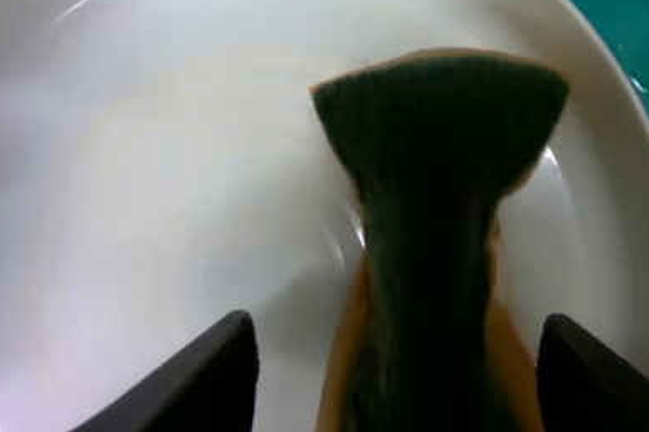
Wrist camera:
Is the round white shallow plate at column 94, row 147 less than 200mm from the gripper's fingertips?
Yes
